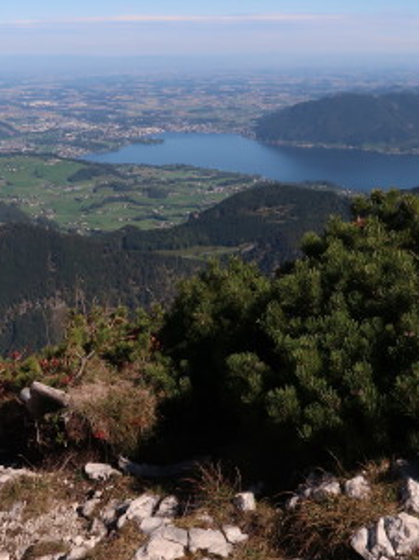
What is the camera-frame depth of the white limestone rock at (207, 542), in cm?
464.1
